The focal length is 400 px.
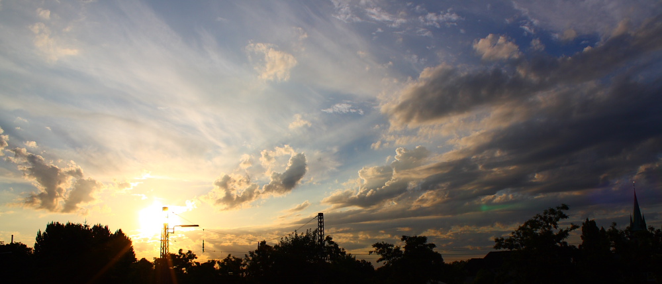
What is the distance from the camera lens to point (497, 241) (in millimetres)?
36906

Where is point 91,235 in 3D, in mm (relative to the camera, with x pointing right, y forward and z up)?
(-45784, 76812, -17872)

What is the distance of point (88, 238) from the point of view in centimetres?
7450

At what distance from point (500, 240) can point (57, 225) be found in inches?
3005

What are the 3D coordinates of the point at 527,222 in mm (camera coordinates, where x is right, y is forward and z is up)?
(17671, 36125, -7217)

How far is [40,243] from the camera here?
76625 millimetres

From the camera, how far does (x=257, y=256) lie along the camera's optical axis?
64.9m

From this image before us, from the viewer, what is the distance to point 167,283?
130 feet

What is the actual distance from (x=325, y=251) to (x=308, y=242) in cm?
408

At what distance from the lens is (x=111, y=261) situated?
7469 cm

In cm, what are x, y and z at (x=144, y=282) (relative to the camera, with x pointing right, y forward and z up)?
(-3680, 7950, -2765)

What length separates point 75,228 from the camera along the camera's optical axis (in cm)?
7344

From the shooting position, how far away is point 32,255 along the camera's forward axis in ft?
247

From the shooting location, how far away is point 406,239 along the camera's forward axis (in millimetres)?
46656
